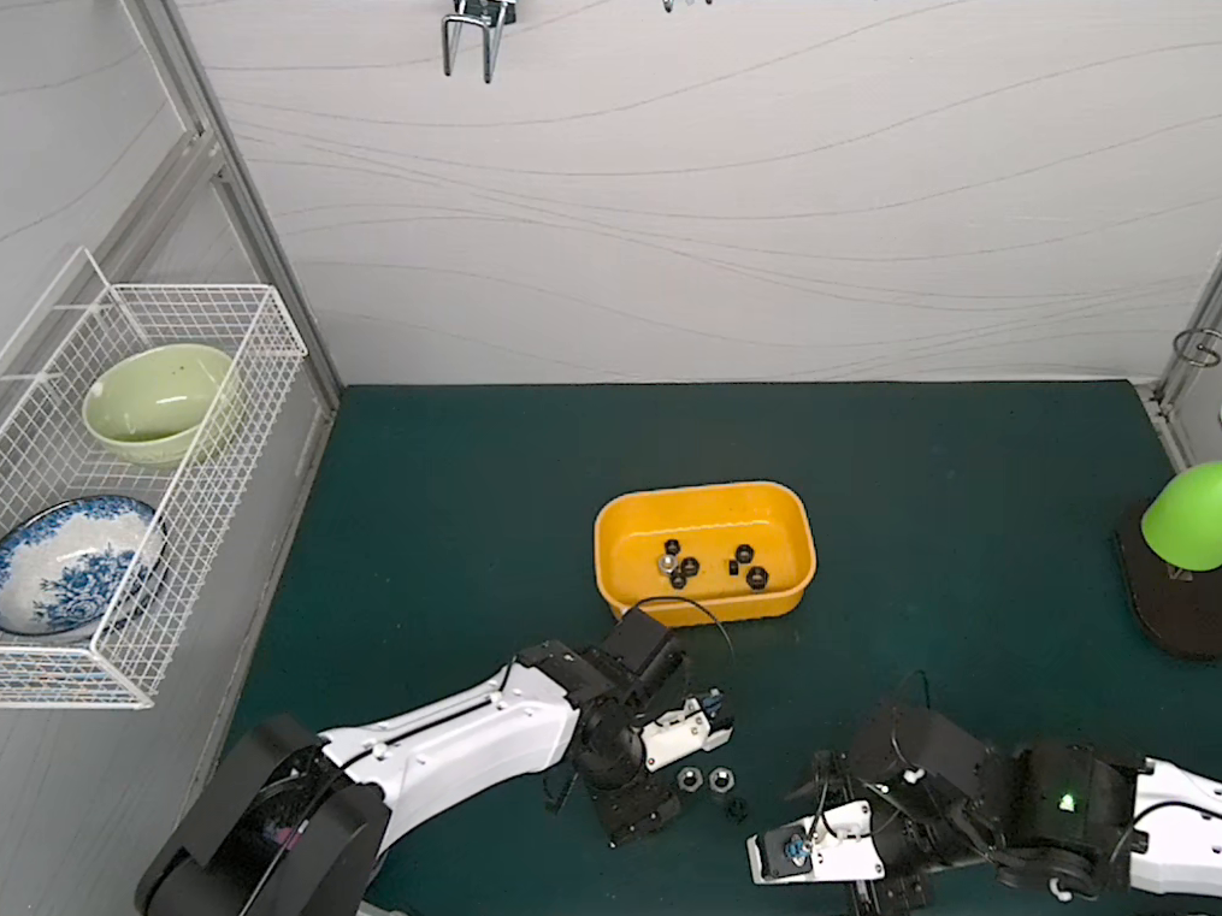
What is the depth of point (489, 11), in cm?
80.6
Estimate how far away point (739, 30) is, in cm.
87.3
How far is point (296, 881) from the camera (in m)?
0.43
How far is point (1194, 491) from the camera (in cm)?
79.9
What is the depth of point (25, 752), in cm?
71.4
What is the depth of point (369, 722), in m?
0.50
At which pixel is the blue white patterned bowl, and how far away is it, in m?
(78, 567), 0.656 m
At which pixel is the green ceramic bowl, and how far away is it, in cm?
(146, 407), 73.2 cm
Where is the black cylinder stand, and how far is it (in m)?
(1197, 612), 1.001 m
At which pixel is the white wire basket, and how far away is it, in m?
(54, 541), 0.648 m
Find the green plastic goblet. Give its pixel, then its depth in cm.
(1199, 519), 80.1 cm
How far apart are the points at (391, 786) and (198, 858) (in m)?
0.10
